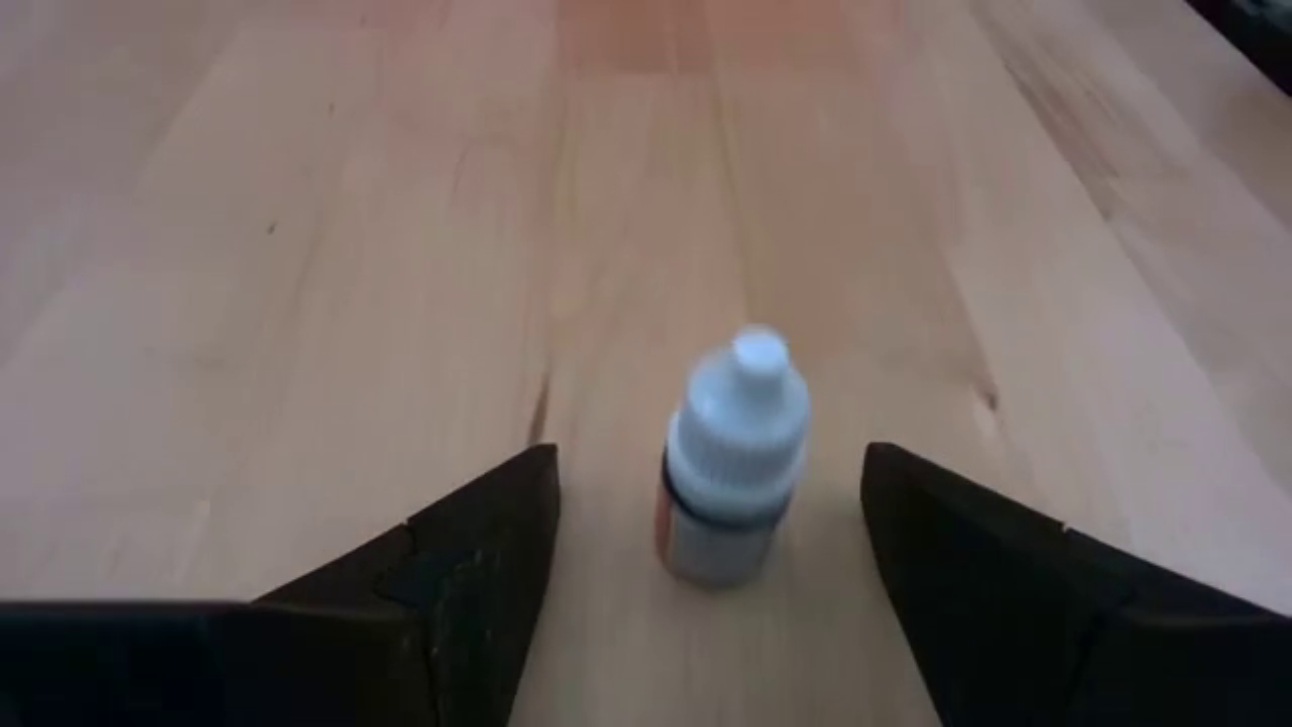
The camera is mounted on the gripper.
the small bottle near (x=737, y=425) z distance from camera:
7 cm
